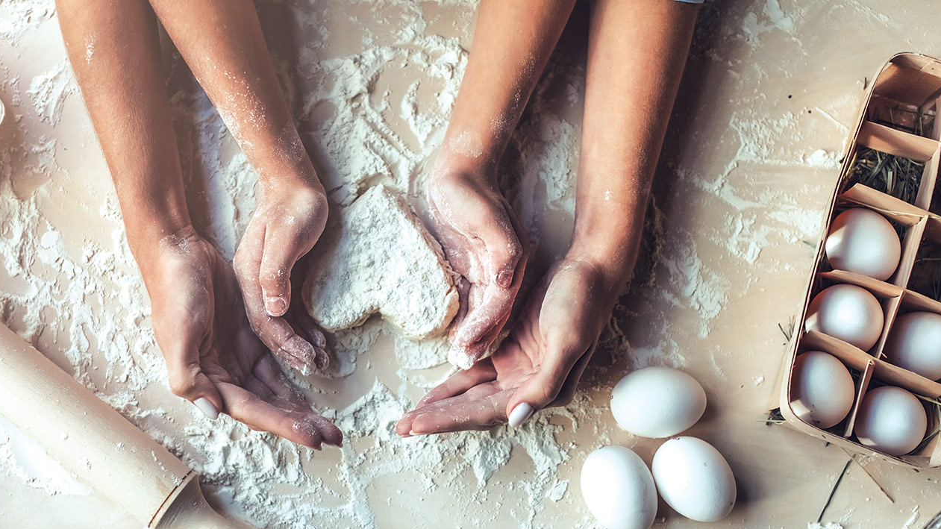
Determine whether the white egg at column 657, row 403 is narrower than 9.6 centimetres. Yes.
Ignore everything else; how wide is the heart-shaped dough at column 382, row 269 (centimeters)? 8.6 centimetres.
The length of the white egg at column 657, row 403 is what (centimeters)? 5.8 centimetres.
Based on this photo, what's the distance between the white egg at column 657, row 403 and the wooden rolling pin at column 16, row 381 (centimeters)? 36.9 centimetres.
